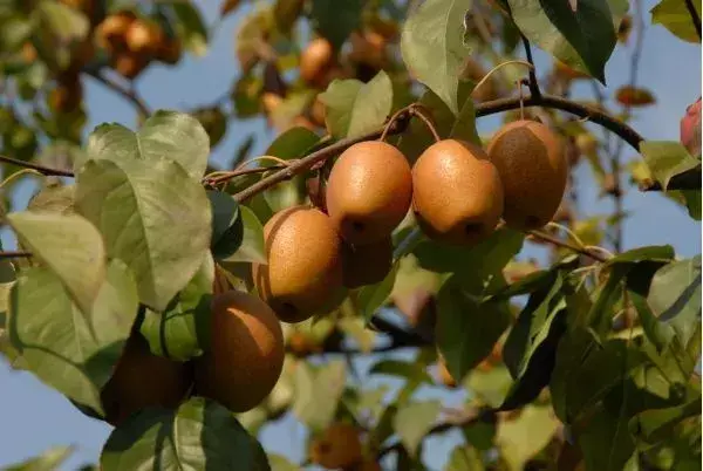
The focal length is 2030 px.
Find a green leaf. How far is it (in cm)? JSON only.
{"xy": [149, 222], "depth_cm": 94.5}
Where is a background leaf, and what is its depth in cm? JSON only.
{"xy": [154, 142], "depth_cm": 104.3}
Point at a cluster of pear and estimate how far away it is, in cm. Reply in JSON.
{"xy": [346, 258], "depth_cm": 107.0}
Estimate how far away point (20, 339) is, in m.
0.909
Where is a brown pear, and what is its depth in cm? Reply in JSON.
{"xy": [240, 352], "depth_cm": 97.5}
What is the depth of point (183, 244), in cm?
94.0
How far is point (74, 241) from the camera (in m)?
0.883
